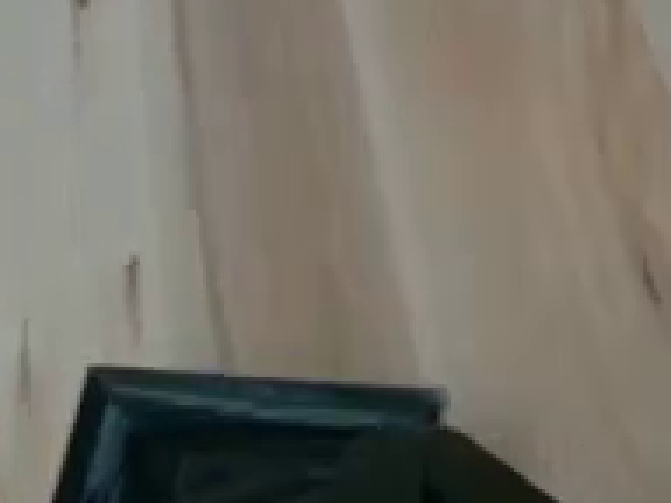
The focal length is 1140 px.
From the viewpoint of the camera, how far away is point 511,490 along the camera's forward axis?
89 mm

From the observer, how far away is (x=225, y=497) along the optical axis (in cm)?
15.8

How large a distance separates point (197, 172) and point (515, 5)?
0.204 feet

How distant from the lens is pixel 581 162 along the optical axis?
0.518 feet

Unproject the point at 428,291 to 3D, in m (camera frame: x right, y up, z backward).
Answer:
(0.013, -0.006, -0.164)

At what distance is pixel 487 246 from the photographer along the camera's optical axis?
161 millimetres

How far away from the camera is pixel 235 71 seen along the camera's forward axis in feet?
0.669

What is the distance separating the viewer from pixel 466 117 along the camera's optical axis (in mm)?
172

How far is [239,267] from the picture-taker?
0.609 feet

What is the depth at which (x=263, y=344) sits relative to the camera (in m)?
0.177

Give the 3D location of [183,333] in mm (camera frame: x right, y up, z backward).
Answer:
(-25, -14, -187)

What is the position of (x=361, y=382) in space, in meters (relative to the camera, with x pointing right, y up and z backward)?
(0.004, -0.019, -0.164)

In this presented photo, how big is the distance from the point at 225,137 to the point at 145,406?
5.7cm

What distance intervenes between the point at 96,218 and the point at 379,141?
0.199ft

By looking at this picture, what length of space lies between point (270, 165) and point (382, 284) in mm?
34

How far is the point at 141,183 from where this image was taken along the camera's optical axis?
0.207 meters
